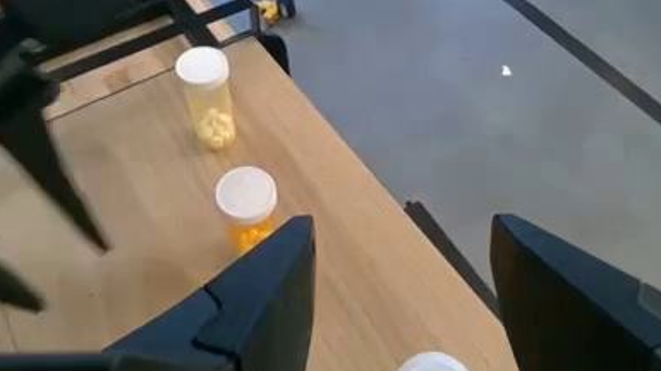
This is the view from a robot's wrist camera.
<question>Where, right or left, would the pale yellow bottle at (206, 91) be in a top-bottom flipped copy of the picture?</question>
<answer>left</answer>
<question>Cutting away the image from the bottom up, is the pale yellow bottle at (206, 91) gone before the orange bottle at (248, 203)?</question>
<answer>no</answer>
